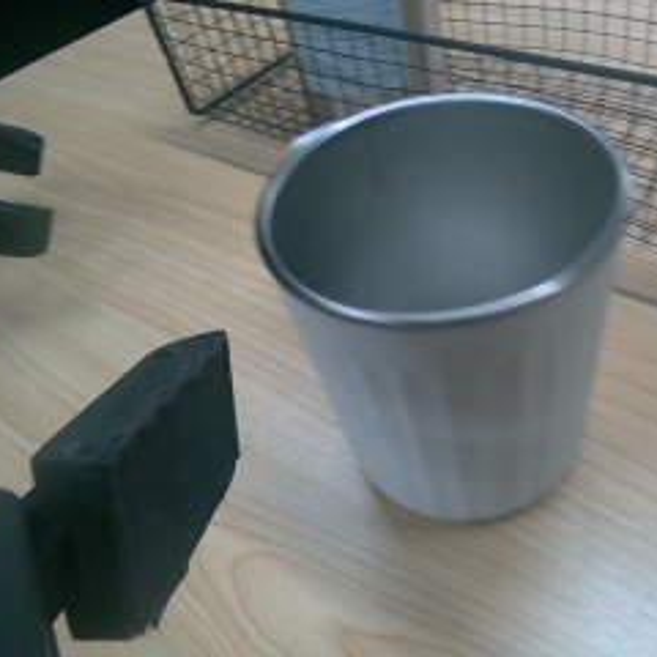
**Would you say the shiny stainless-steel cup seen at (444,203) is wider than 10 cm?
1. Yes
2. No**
2

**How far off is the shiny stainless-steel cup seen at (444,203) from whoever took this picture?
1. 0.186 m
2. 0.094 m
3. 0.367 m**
1

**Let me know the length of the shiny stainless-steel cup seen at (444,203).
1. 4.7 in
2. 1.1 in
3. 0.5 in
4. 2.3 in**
1

